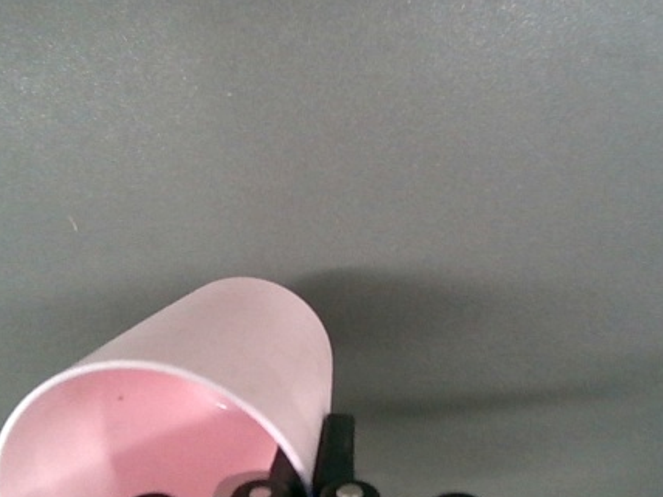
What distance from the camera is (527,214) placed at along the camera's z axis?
22.0cm

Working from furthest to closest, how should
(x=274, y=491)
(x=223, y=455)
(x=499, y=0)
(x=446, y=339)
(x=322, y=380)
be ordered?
(x=446, y=339) > (x=499, y=0) > (x=223, y=455) > (x=322, y=380) > (x=274, y=491)

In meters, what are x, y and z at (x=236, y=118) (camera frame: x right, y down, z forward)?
(-0.035, -0.049, 0.224)

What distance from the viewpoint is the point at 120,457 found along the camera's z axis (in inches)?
6.31

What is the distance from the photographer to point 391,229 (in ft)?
0.740

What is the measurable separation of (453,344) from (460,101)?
92 mm

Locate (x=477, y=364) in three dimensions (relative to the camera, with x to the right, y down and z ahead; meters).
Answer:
(0.057, 0.045, 0.231)

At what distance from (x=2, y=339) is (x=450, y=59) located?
0.686 ft

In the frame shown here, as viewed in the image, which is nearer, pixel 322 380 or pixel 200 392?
pixel 322 380

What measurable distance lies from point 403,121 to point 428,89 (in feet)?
0.048

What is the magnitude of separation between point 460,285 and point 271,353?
10.6 cm

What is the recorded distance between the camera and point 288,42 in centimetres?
21.8

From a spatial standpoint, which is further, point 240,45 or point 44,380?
point 44,380

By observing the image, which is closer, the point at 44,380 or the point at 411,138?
the point at 411,138

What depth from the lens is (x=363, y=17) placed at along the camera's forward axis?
0.215 metres

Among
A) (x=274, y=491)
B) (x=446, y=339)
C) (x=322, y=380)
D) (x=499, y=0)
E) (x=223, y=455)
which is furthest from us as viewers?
(x=446, y=339)

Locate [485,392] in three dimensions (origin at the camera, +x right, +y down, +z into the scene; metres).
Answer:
(0.060, 0.056, 0.232)

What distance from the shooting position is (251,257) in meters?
0.232

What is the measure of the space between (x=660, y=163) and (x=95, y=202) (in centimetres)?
21.2

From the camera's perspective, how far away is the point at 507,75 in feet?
0.699

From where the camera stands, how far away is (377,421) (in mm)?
238

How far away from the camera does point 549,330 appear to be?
8.90 inches
